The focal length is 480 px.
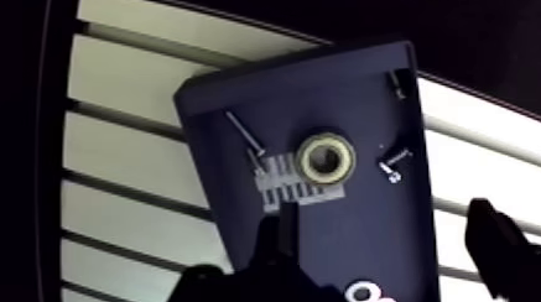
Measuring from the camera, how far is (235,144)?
0.909 ft

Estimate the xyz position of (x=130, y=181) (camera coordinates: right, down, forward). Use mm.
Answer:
(-91, 19, 299)

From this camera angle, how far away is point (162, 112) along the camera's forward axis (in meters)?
0.279

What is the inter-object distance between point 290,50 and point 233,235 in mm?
116

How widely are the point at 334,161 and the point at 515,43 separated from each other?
1.007m

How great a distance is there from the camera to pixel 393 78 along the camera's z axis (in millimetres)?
251

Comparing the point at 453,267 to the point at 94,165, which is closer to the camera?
the point at 94,165

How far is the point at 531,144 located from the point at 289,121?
0.159 m

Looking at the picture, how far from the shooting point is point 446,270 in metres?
0.320

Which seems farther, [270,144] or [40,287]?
[40,287]

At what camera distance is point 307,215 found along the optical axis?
295 millimetres

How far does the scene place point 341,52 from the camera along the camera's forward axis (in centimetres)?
23.4

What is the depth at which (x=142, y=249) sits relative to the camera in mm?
319

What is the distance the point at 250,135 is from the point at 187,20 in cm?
7.5

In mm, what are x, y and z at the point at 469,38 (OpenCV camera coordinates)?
(480, -276, 1061)

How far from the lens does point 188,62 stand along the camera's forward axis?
10.54 inches

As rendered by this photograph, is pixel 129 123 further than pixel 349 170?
Yes

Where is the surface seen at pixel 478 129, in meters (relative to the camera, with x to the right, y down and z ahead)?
(0.128, -0.014, 0.275)

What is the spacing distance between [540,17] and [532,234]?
96.1cm

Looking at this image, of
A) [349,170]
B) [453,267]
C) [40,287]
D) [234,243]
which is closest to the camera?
[349,170]

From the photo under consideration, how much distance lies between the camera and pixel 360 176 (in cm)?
28.3

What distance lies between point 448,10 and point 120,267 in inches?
38.74

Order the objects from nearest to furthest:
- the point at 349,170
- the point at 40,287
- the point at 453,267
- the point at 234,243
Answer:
the point at 349,170, the point at 234,243, the point at 453,267, the point at 40,287
